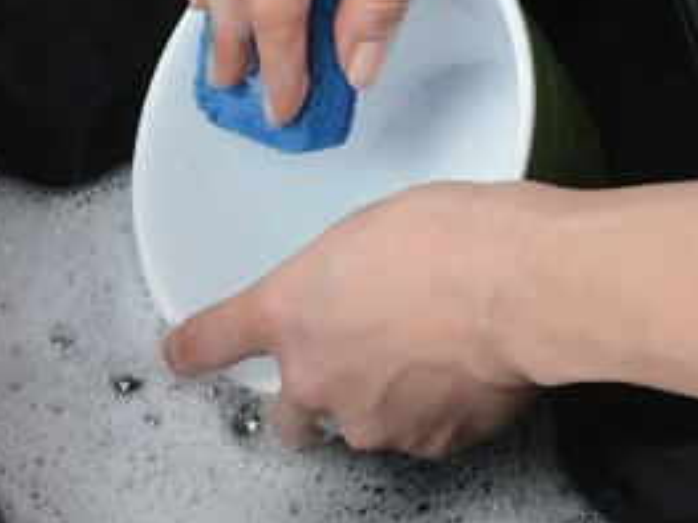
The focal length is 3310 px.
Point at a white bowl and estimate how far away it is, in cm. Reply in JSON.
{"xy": [306, 192], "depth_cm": 113.8}
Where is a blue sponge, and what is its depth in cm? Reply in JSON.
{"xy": [322, 62], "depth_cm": 105.3}
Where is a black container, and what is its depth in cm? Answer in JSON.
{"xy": [59, 94], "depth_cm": 115.3}
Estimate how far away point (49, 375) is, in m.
1.116
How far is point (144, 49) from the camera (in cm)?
115.3
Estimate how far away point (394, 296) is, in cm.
94.3
